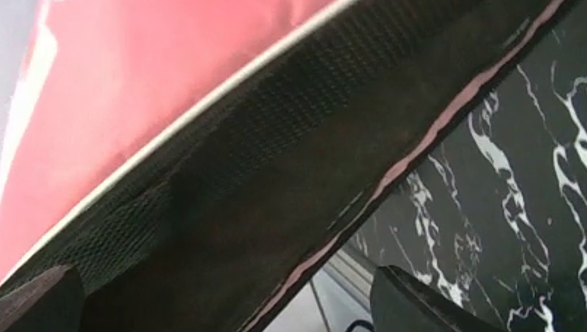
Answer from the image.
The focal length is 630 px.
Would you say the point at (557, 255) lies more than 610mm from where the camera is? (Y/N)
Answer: N
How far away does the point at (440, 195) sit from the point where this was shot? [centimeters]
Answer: 40.0
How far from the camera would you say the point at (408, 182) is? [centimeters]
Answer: 43.3
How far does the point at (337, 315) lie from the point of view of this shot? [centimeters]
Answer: 76.7
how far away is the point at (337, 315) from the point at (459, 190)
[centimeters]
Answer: 42.5
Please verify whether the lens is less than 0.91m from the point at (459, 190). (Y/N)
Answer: Y
